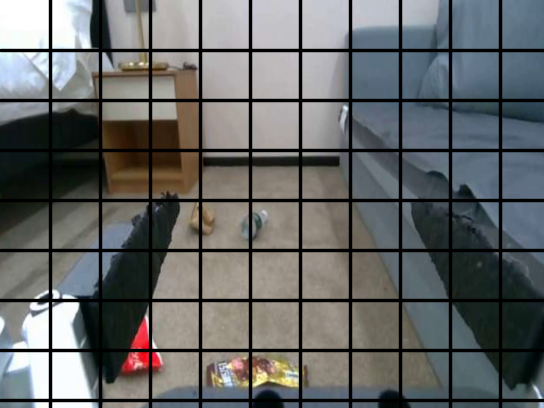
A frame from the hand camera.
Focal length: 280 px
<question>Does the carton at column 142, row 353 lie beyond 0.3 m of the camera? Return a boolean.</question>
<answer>true</answer>
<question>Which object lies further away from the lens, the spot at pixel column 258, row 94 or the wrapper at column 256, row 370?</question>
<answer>the spot at pixel column 258, row 94</answer>
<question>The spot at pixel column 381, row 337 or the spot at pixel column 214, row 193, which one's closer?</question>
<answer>the spot at pixel column 381, row 337</answer>
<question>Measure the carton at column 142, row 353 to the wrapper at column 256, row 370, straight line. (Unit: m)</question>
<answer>0.25 m</answer>
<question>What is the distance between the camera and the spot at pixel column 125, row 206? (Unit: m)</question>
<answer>1.28 m</answer>
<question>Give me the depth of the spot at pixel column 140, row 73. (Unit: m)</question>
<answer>1.26 m</answer>
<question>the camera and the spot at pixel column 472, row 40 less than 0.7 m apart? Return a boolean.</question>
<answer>false</answer>
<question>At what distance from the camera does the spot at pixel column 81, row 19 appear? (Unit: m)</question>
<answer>1.41 m</answer>
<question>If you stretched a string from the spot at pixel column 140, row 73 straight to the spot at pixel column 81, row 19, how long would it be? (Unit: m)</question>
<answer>0.48 m</answer>
